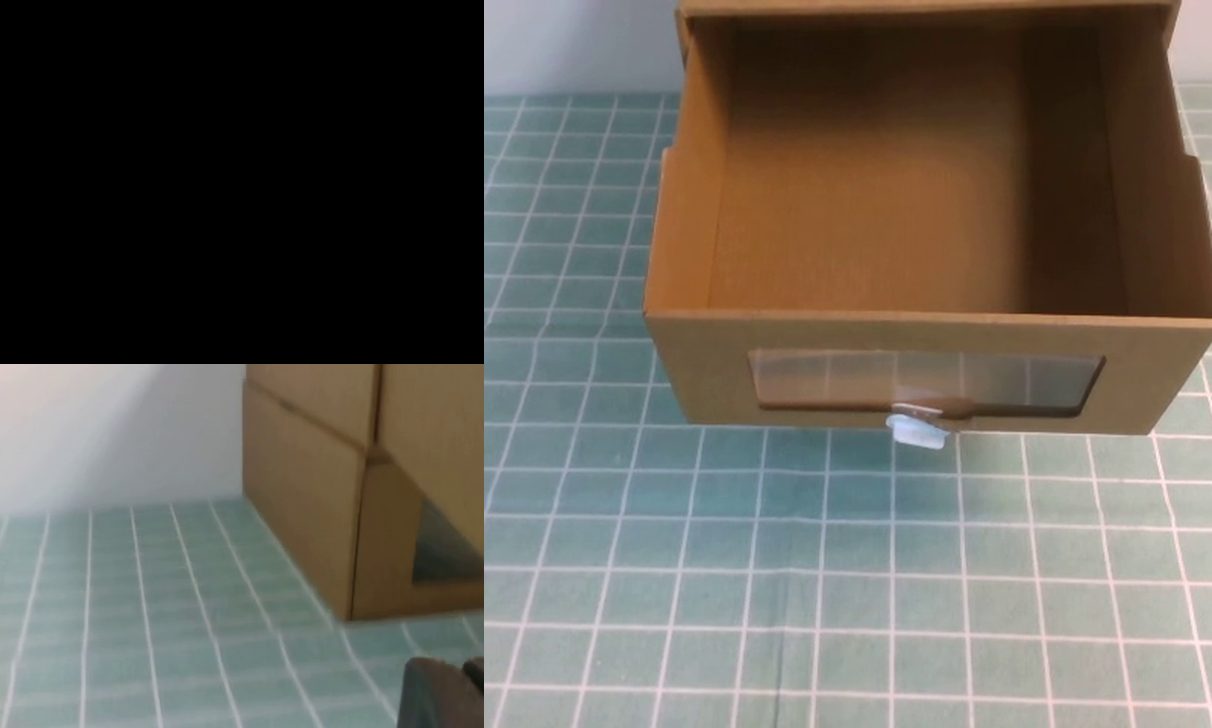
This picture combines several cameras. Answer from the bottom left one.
Please compute the straight-line distance between the white wall seen at column 36, row 406 and point column 164, row 546. Give it in metres. Reply in plain English.
=> The distance is about 0.21 meters.
Please compute the straight-line distance between point column 116, row 560 and point column 120, row 600. Give it in metres. Reply in plain English.
=> The distance is about 0.08 meters.
Please compute the straight-line distance between point column 106, row 660 and point column 306, row 656. Give it in metres. Reply in plain English.
=> The distance is about 0.14 meters.
Please compute the straight-line distance between point column 18, row 726 and point column 160, row 507. Give it in metres. Reply in plain English.
=> The distance is about 0.39 meters.
Compared with the white wall seen at column 36, row 406, is point column 120, row 600 closer to the camera?
=> Yes
Point column 106, row 660 is less than 0.85 meters from camera, true?
=> Yes
What's the camera depth reading for point column 306, row 656 (metres)? Reply in plain English.
=> It's about 0.44 meters away.
